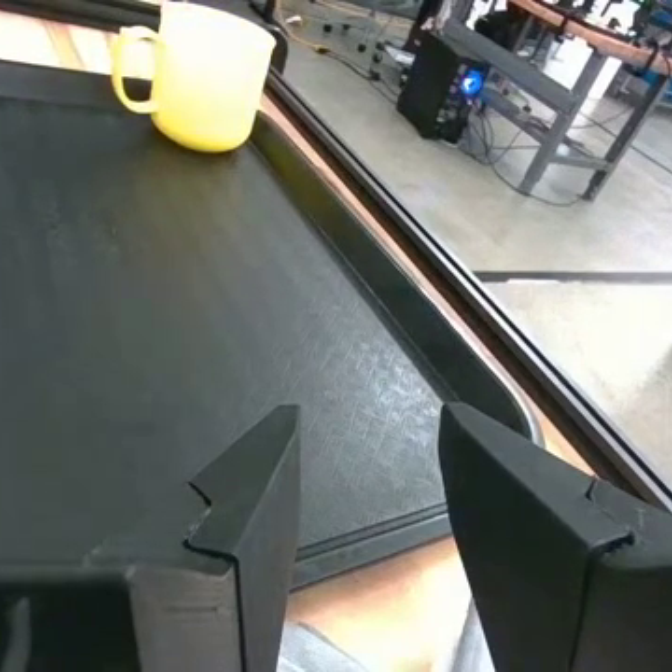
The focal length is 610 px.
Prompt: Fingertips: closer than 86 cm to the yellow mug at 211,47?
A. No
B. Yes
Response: B

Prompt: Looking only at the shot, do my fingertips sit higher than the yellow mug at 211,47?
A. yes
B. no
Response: B

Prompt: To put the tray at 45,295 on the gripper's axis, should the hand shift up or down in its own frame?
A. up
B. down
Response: B

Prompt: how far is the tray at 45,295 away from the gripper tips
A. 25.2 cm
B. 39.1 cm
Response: A

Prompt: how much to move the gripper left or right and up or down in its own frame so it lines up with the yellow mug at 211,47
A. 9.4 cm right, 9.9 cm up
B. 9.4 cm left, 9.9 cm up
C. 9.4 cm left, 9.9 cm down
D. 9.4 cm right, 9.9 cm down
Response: B

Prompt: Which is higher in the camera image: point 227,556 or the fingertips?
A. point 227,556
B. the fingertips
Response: B

